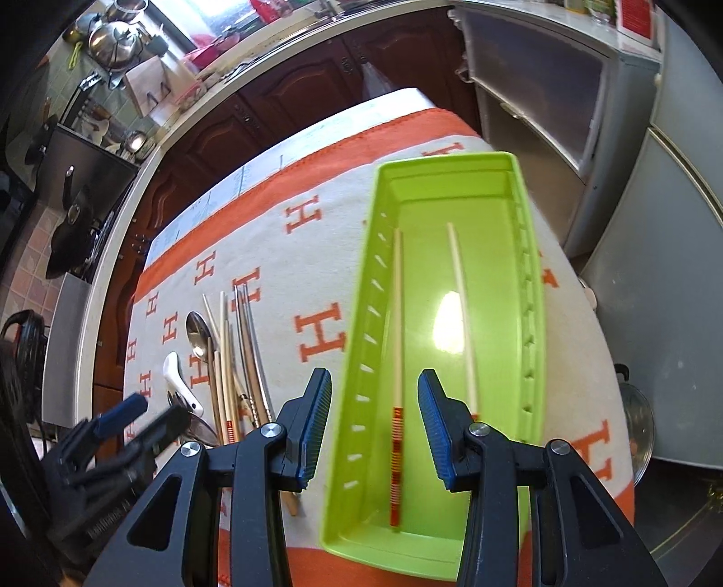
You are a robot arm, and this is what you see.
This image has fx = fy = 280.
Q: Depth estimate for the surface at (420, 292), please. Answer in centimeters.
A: 21.3
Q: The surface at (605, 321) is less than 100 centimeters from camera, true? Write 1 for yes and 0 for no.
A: 1
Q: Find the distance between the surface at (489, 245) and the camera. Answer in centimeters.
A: 20.6
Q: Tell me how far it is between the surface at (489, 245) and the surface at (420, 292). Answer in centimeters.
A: 6.9
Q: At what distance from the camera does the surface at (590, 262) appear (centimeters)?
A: 55.8
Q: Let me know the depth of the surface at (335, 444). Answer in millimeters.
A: 149
